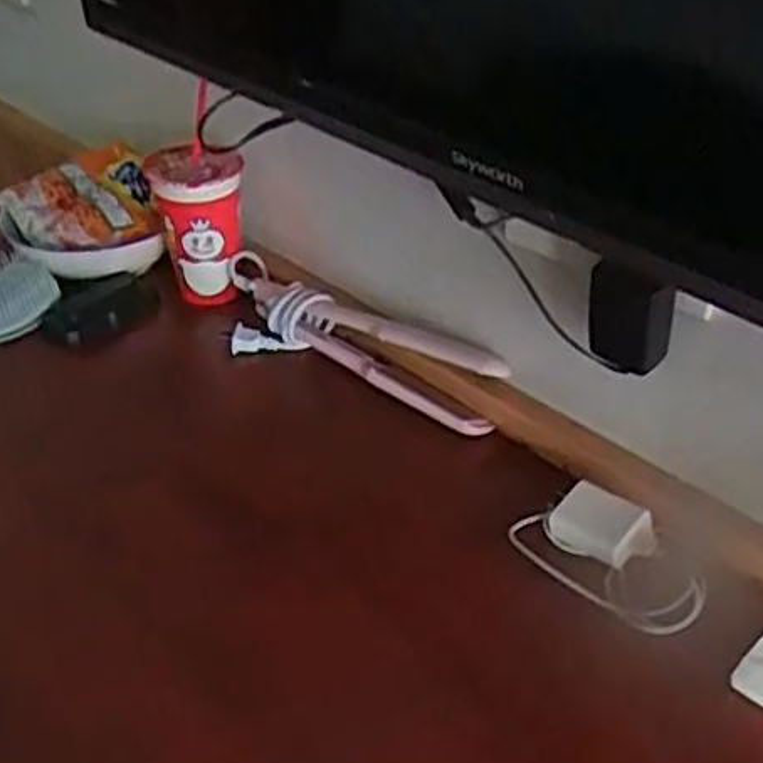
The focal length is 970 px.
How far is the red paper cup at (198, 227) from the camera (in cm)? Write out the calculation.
Endpoints: (191, 148), (187, 302)
True size ≈ 14.6 cm
Apparent size = √((191 - 187)² + (302 - 148)²) = 154 px
Distance = focal length · true size / apparent size = 970 · 14.6 / 154 = 92.0 cm
